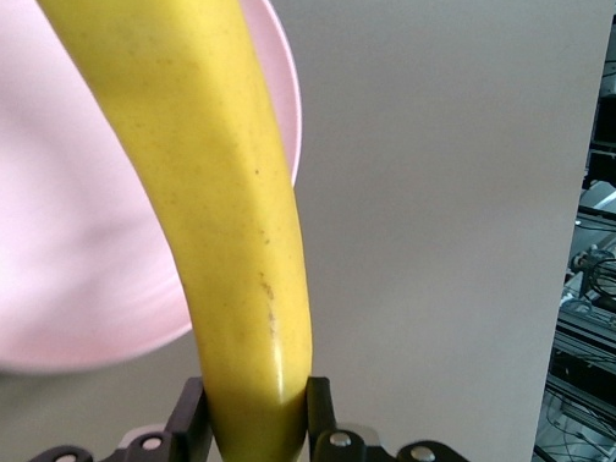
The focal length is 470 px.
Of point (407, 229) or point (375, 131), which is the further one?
point (407, 229)

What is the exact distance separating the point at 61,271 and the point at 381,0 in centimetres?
23.4

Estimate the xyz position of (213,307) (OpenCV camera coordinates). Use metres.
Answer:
(-0.025, 0.020, 0.121)

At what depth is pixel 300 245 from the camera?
131 mm

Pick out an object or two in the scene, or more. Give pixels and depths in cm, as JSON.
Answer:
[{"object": "banana", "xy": [202, 181], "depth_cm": 10.5}, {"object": "pink plate", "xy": [4, 243], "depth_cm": 18.1}]

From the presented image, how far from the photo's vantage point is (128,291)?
0.219m

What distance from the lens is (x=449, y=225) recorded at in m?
0.401

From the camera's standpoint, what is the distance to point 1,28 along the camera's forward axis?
6.42 inches

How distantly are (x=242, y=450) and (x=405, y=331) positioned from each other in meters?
0.286

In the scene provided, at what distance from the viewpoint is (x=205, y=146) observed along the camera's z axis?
0.332ft

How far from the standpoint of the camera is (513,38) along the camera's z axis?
388 millimetres

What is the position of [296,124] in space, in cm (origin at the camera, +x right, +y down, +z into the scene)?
(-0.6, -5.3, 23.4)

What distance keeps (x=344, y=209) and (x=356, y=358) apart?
126 mm

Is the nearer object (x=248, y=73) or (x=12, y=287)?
(x=248, y=73)

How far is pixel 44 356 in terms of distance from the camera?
0.635ft

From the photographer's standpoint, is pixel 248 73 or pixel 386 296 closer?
pixel 248 73

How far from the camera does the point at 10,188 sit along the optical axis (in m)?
0.178

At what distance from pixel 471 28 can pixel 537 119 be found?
0.483ft
